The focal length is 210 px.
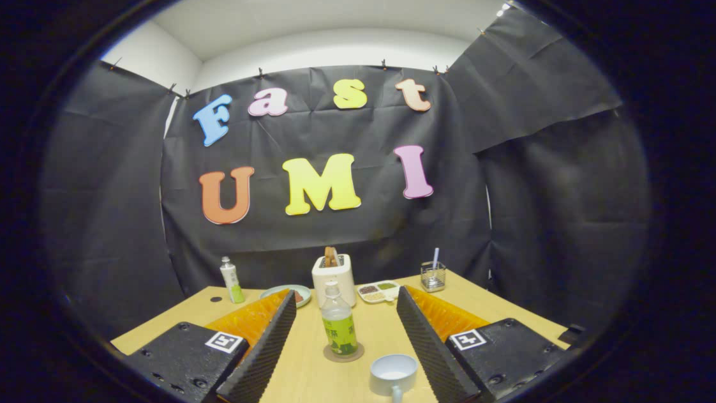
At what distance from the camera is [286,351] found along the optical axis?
0.316 m

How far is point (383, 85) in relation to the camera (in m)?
1.076

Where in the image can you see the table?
(304, 382)

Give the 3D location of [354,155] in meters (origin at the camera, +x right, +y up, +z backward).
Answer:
(-0.015, 0.250, -0.955)

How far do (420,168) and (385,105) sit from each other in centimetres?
46.8

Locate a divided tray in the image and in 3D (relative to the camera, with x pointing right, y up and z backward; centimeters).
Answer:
(379, 290), at (7.8, -35.8, -65.6)

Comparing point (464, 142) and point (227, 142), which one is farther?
point (464, 142)

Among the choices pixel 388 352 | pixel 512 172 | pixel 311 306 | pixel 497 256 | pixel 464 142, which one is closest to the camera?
pixel 388 352

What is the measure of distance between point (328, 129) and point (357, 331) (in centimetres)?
96.8

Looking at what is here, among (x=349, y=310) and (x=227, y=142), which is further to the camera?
(x=227, y=142)

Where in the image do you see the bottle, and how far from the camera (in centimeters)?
(339, 321), 30.4 centimeters

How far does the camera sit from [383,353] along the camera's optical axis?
1.023ft

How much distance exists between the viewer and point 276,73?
0.987 meters

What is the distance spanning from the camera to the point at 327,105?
0.989 m

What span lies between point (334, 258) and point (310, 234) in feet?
0.835

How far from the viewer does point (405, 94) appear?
1064 millimetres

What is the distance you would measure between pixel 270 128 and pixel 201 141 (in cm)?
41.3

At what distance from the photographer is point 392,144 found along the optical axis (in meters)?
0.989

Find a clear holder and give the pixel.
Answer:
[433, 275]

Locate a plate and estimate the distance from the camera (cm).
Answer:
[305, 295], 64.6 cm

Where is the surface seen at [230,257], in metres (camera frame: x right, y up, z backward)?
(-0.571, -0.287, -0.764)

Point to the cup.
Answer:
(393, 373)

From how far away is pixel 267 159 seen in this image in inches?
35.00
